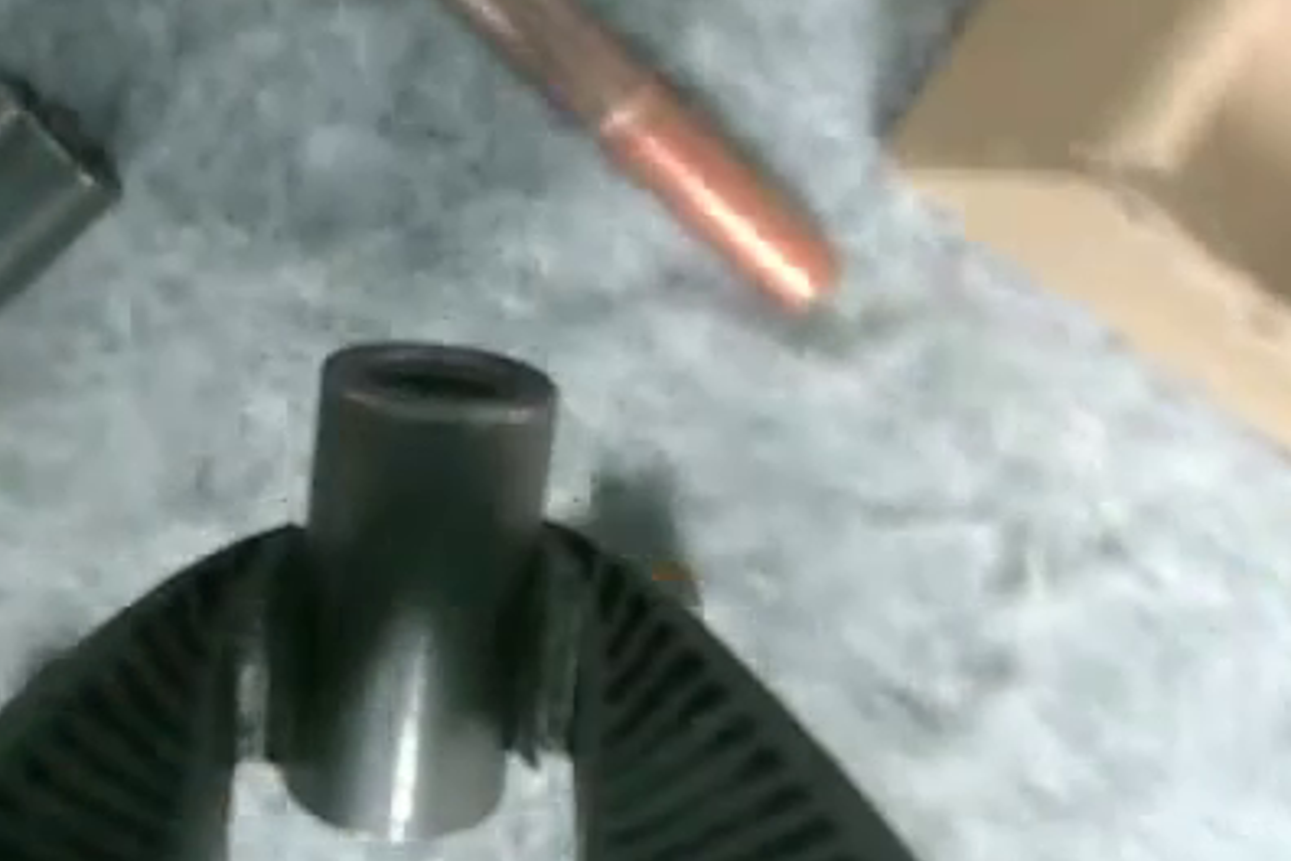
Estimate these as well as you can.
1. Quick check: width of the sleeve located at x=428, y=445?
2.1 centimetres.
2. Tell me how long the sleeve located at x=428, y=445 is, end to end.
3.8 centimetres.
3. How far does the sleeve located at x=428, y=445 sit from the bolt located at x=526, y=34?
5.7 centimetres.
